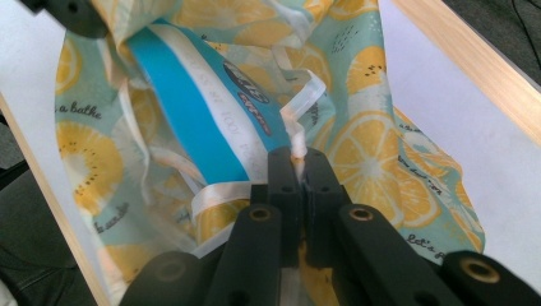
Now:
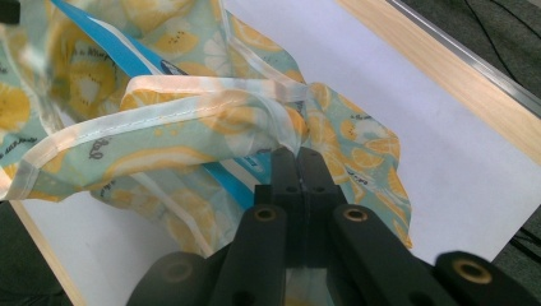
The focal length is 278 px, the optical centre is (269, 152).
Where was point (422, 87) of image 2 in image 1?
[477, 104]
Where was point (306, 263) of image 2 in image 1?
moved
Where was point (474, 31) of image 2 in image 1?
[519, 41]
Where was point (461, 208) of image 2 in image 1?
[505, 241]
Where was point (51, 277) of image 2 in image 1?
[67, 252]
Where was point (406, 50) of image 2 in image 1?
[463, 62]
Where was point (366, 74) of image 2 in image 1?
[417, 84]
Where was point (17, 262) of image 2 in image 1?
[36, 233]
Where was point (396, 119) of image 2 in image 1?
[443, 136]
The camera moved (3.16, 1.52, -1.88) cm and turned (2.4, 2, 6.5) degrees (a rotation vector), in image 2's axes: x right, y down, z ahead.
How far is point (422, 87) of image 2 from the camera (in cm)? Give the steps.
In image 1: (477, 104)
Lens distortion: small
With the camera's turn undone = (477, 104) rotated by (-2.4, -2, -6.5) degrees = (455, 95)
Shift in x = 455 − 422 = 33 px
Pixels from centre = 455 − 269 = 186 px
Depth = (focal length × move right − pixels from centre × move ahead) ÷ shift = (278 × 3.16 − 186 × (-1.88)) ÷ 33 = (878.48 − (-349.68)) ÷ 33 = 1228.16 ÷ 33 = 37.2 cm
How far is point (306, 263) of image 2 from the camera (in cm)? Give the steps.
In image 1: it moved, so can't triangulate
Depth ≈ 8.1 cm
